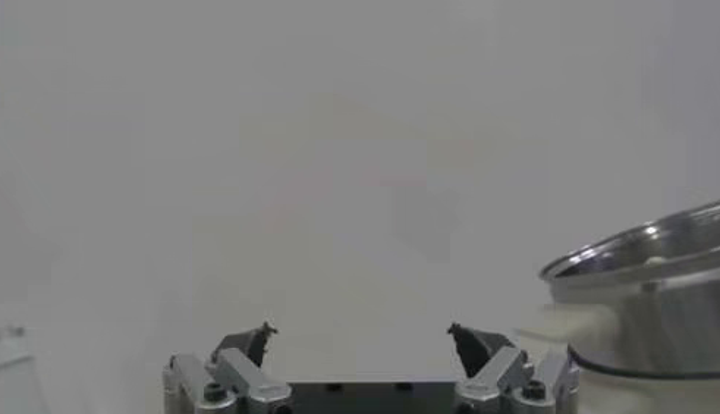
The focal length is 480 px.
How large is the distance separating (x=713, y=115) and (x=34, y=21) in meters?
0.91

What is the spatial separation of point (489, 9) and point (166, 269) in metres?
0.55

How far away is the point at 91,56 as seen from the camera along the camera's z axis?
2.076ft

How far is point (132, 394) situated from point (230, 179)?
1.061 feet

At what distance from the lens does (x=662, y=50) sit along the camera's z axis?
0.66 m

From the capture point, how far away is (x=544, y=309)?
388 millimetres

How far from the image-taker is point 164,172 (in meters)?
0.64

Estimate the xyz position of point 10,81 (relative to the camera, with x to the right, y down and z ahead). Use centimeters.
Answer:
(-47.3, -16.9, 62.9)

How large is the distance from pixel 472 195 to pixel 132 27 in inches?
19.89

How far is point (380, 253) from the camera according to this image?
2.100 ft

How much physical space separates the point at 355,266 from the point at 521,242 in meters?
0.22

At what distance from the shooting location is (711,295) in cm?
28.3

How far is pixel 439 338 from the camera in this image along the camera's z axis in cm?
63.8

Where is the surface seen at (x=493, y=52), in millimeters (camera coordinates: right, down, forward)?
(174, -202, 649)

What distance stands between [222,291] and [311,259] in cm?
12.8

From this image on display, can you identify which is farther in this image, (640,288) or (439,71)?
(439,71)

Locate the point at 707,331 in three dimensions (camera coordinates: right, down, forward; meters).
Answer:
(0.202, 0.072, 0.287)

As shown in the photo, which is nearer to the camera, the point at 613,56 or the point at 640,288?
the point at 640,288

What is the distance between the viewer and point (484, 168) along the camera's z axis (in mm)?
646

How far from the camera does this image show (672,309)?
0.30m
